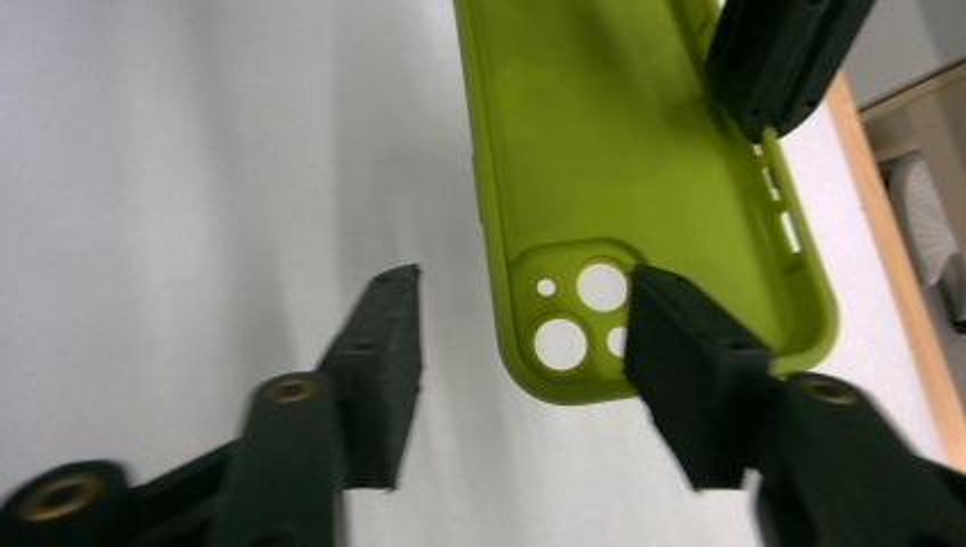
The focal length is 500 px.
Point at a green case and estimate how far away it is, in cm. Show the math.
Location: (625, 178)
Endpoints: (479, 208), (781, 164)
Apparent size = √((781 − 479)² + (208 − 164)²) = 305 px
True size ≈ 7.8 cm
Depth = focal length × true size / apparent size = 500 × 7.8 / 305 = 12.8 cm
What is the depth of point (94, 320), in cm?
14.4
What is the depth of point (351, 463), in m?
0.072
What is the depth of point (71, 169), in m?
0.151
